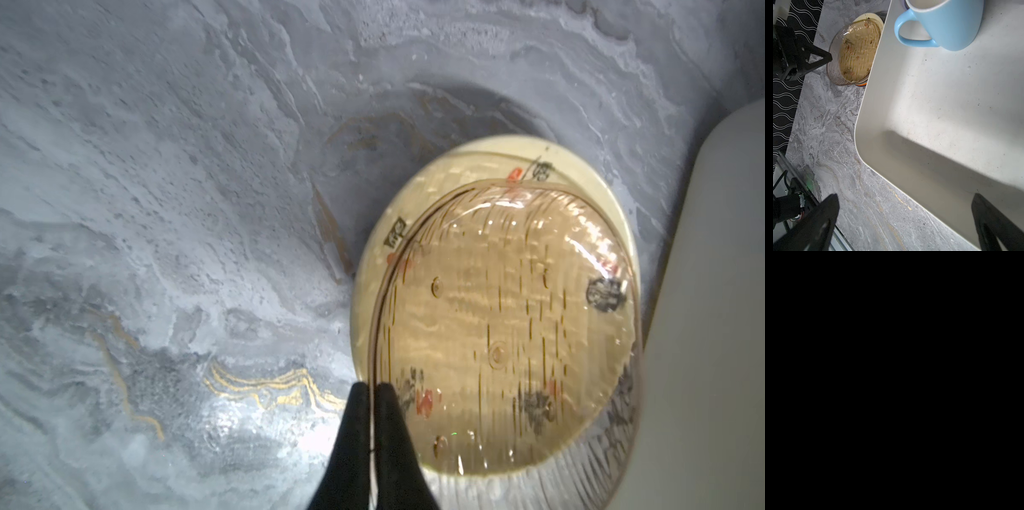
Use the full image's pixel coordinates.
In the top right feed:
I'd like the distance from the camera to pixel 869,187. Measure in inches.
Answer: Roughly 12.4 in.
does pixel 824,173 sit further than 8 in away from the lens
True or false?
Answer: True.
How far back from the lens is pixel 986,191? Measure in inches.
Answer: Roughly 7.2 in.
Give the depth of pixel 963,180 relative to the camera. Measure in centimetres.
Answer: Roughly 20.1 cm.
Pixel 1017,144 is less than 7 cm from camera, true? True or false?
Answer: False.
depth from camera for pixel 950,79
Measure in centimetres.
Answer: Roughly 22.6 cm.
